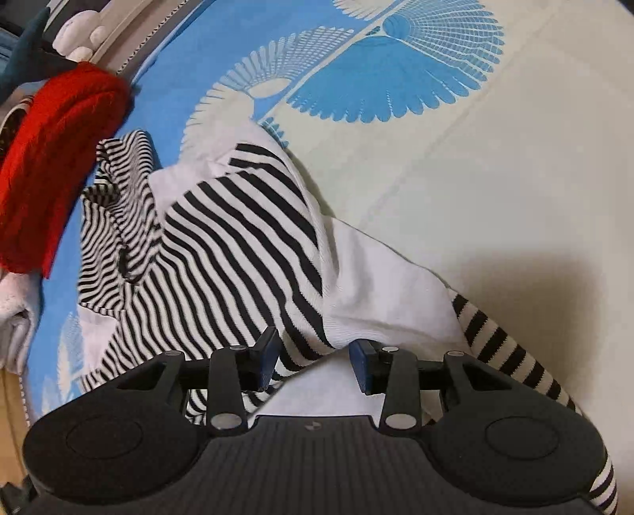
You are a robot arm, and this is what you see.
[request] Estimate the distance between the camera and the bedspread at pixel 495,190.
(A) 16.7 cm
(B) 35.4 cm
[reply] A
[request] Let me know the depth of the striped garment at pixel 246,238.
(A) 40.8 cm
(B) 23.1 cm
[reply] B
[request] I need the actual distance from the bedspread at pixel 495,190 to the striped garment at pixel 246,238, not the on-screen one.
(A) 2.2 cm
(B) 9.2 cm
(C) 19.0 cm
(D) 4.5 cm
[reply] C
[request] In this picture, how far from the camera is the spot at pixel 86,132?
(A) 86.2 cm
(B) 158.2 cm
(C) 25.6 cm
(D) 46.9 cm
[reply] D
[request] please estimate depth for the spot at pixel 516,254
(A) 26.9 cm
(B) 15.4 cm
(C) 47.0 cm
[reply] B
